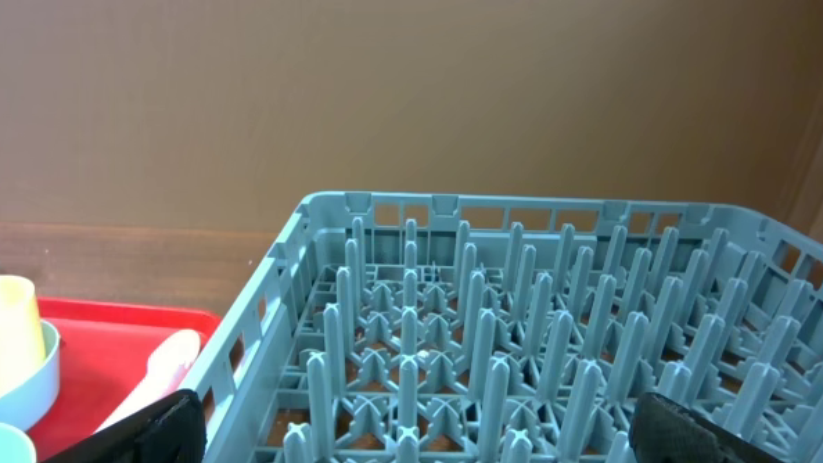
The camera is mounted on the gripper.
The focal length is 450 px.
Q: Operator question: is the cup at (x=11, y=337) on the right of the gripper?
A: No.
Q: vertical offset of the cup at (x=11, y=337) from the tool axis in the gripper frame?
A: Down: 10 centimeters.
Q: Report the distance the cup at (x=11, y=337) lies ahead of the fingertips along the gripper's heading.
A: 16 centimeters.
